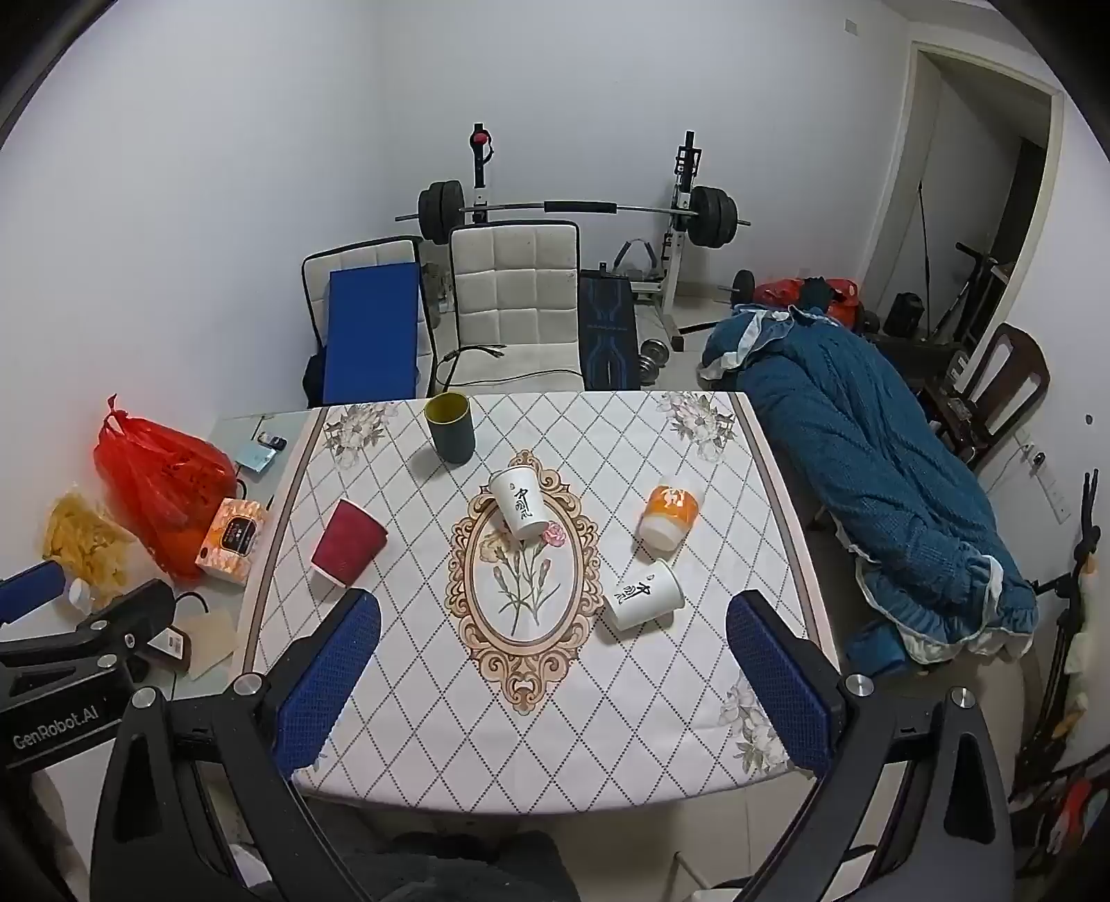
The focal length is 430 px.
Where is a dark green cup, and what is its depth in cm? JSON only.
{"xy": [449, 427], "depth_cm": 62.4}
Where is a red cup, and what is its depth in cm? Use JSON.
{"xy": [347, 543], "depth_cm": 54.3}
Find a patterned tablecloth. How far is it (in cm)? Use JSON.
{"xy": [625, 694], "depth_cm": 47.4}
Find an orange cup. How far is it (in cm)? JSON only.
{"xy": [670, 517], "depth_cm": 56.1}
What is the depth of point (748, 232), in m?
2.008
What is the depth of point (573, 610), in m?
0.547
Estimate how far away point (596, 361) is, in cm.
173.7
